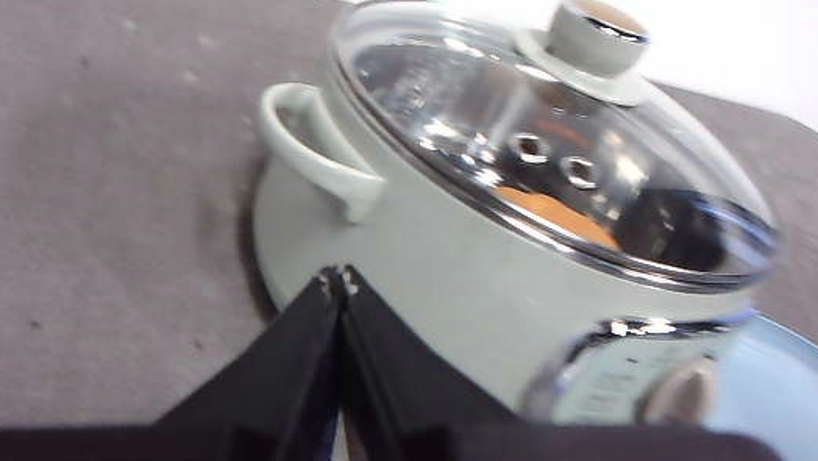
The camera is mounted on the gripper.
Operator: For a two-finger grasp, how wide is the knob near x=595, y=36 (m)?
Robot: ~0.041 metres
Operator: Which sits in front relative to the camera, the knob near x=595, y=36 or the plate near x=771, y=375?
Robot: The knob
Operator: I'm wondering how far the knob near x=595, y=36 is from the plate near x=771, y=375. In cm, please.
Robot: ~31.6 centimetres
